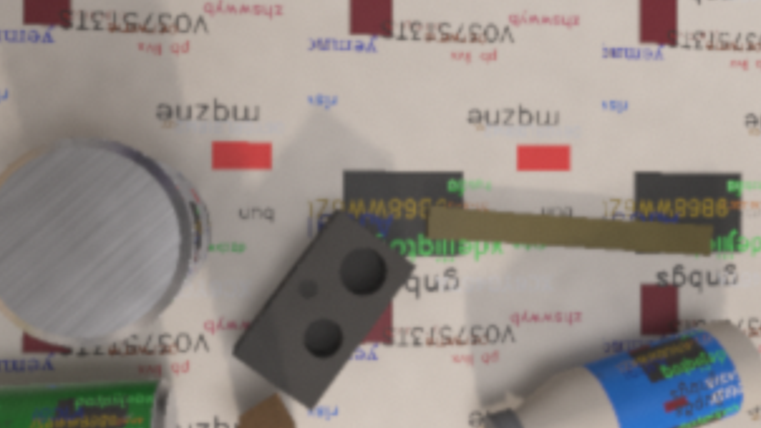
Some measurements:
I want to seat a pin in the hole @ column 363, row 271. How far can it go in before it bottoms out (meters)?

0.021

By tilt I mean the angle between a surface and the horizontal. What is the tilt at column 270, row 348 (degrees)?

0

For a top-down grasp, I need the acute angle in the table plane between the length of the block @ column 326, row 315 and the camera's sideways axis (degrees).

53

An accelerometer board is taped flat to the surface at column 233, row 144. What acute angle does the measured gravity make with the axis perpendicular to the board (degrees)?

0

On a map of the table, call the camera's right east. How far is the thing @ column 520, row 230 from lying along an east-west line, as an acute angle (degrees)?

4

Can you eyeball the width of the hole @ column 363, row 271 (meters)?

0.023

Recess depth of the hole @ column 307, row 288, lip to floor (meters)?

0.003

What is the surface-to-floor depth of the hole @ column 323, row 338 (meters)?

0.020

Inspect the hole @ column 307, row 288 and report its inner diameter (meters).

0.009

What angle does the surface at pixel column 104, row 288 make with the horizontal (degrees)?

0

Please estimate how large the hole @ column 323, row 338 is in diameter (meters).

0.019

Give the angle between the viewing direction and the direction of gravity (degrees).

9

